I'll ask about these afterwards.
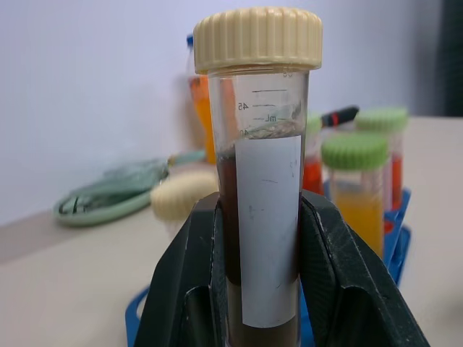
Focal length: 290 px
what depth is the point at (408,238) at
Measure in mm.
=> 243 millimetres
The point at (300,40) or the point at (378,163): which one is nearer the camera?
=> the point at (300,40)
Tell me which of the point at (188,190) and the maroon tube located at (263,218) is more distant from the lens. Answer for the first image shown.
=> the point at (188,190)
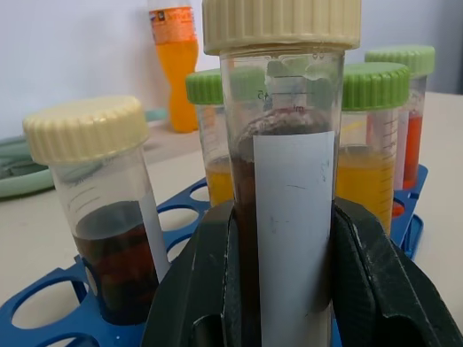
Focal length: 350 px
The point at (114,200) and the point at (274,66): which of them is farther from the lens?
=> the point at (114,200)
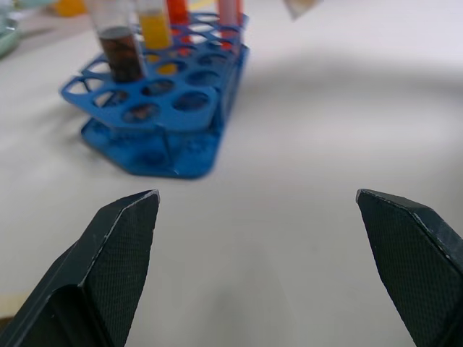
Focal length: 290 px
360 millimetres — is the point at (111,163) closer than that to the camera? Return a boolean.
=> true
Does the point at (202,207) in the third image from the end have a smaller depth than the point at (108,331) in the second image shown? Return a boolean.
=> true
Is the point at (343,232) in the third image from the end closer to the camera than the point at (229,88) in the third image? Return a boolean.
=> true
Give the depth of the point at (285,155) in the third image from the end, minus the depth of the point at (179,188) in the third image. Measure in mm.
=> -135 millimetres
